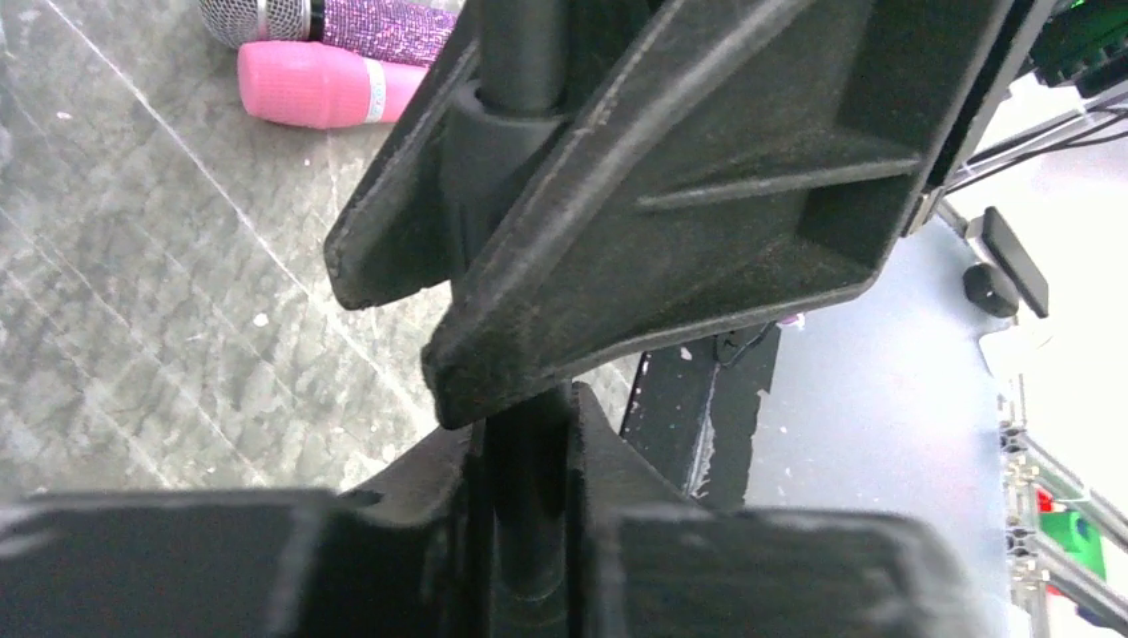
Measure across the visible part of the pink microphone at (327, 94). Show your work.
Real size ≈ 4.2 cm
Opposite edges: (323, 128), (333, 48)
Size in pixels = √((333 − 323)² + (128 − 48)²) = 81 px
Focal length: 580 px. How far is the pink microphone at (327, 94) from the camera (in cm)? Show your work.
Distance from the camera = focal length × real size / size in pixels = 580 × 4.2 / 81 = 30.1 cm
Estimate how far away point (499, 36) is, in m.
0.070
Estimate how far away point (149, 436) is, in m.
0.254
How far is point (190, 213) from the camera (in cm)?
28.9
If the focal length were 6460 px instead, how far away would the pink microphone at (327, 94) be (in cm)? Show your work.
Distance from the camera = focal length × real size / size in pixels = 6460 × 4.2 / 81 = 335.0 cm
